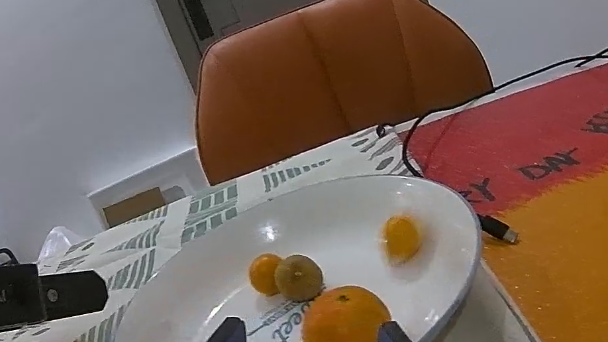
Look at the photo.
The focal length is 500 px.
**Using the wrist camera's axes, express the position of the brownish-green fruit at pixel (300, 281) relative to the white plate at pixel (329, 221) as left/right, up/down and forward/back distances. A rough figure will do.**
Left by 2 cm / down by 3 cm / back by 5 cm.

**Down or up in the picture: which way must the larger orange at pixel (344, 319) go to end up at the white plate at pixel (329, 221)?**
Up.

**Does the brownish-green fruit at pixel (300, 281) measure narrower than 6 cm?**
Yes.

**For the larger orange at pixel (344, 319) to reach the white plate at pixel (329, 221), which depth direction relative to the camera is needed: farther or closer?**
Farther.

